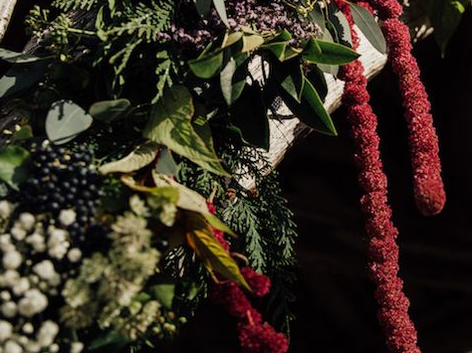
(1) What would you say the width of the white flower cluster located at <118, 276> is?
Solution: 0.073 m
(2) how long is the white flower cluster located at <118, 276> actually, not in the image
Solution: 0.112 m
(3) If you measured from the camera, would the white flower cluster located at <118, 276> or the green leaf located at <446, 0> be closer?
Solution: the white flower cluster
